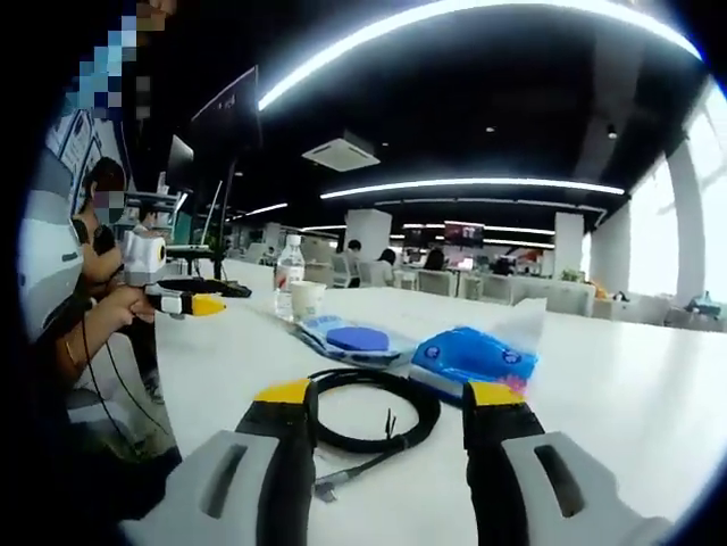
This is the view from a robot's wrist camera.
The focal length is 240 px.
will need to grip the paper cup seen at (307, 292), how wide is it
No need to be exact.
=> 6 centimetres.
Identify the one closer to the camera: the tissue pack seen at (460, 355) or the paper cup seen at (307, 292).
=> The tissue pack.
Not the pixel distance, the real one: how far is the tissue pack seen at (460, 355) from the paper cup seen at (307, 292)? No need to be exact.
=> 30 centimetres.
